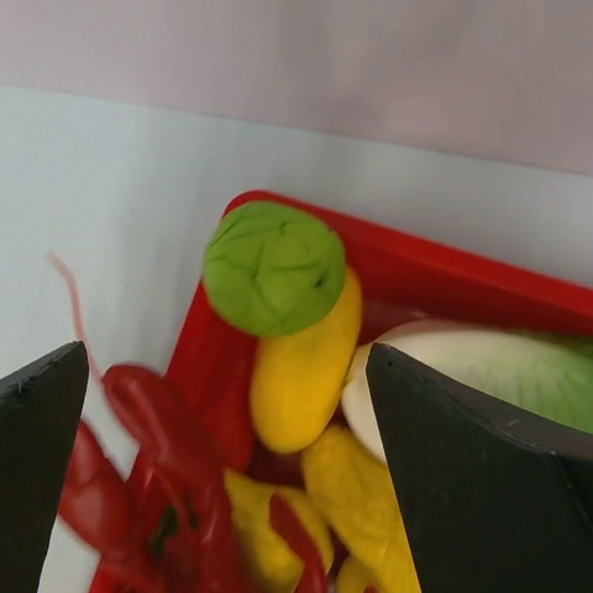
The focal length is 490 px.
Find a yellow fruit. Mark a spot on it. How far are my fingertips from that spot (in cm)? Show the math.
Where the fingertips would meet: at (226, 354), depth ≈ 14.9 cm
Yellow fruit: at (303, 365), depth ≈ 26.7 cm
Forward = object depth − fingertip depth = 26.7 − 14.9 = 11.8 cm
Right of the fingertips ≈ 4.1 cm
Down from the fingertips ≈ 1.9 cm
Distance = √(forward² + right² + down²) = √(11.8² + 4.1² + 1.9²) = 12.6 cm
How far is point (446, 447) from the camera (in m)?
0.097
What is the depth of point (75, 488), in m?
0.245
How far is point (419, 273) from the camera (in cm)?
26.7
